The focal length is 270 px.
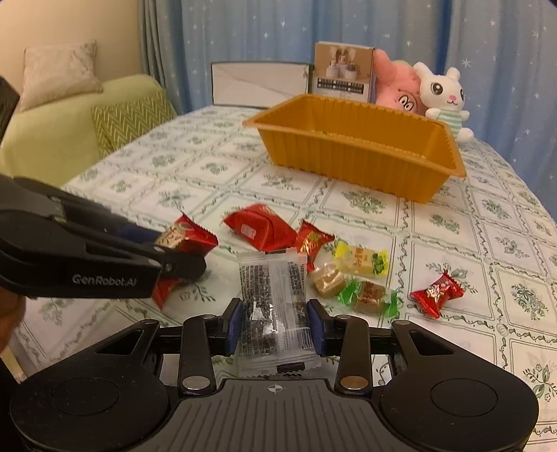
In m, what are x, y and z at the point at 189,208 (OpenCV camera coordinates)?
(-0.096, -0.020, 0.283)

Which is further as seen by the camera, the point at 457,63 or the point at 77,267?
the point at 457,63

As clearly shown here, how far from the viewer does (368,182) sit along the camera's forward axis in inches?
12.36

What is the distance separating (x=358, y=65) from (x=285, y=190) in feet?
1.38

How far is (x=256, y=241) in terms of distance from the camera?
0.726 feet

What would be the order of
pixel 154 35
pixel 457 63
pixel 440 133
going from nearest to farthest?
pixel 440 133
pixel 457 63
pixel 154 35

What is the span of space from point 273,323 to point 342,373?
70 mm

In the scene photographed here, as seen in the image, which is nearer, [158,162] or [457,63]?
[158,162]

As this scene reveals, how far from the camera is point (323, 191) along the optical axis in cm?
31.2

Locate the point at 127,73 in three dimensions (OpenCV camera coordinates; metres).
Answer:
(-0.926, -0.965, 1.278)

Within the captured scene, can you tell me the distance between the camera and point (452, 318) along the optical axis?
0.549 feet

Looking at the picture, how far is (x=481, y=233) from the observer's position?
251 mm

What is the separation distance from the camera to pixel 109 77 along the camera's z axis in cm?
117.7

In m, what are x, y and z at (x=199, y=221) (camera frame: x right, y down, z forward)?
(-0.080, -0.005, 0.264)

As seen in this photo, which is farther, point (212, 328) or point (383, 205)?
point (383, 205)

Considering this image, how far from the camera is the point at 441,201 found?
0.30 metres

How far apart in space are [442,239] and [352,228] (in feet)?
0.33

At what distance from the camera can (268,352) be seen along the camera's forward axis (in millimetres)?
117

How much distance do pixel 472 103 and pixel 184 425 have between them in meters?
0.88

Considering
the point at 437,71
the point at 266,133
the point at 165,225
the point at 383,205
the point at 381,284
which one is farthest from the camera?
the point at 437,71

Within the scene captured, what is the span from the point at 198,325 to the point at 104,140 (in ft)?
4.40

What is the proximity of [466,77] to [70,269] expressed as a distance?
0.88 meters

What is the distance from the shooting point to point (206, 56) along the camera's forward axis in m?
1.13
